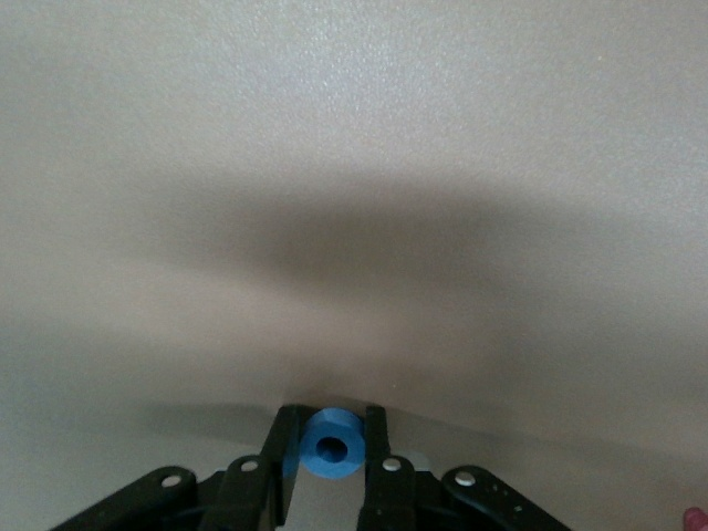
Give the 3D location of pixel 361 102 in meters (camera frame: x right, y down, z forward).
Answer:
(0.001, -0.051, 0.129)

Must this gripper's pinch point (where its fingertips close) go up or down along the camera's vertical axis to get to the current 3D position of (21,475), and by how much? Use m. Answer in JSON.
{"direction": "down", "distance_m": 0.019}

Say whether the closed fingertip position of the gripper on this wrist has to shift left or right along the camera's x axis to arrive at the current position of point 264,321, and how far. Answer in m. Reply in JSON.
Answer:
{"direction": "left", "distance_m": 0.022}

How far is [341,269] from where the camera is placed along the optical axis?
0.471ft

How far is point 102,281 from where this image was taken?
14.6cm

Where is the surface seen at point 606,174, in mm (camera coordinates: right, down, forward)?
(78, -30, 133)

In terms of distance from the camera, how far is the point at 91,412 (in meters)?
0.16

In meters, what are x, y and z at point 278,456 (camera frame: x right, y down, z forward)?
(-0.024, 0.055, 0.127)

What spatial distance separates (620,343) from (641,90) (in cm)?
8.2

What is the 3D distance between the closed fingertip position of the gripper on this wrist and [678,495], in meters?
0.14

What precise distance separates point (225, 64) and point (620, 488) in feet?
0.68

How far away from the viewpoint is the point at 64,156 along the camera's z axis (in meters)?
0.14

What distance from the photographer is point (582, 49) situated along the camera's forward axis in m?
0.12

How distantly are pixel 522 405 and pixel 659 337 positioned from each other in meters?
0.05

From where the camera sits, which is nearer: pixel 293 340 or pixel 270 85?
pixel 270 85

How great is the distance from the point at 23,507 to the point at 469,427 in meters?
0.18

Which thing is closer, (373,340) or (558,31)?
(558,31)

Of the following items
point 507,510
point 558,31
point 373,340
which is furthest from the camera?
point 373,340

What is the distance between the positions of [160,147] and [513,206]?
113 mm

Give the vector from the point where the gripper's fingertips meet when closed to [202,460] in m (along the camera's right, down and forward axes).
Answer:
(-0.050, 0.012, 0.002)

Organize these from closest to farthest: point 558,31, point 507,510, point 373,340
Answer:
point 507,510
point 558,31
point 373,340

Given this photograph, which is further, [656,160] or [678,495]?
[678,495]

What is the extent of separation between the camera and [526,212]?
0.14 metres

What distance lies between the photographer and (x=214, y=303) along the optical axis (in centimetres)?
14.8

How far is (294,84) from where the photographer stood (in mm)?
128

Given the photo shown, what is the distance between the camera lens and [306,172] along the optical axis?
0.442 ft
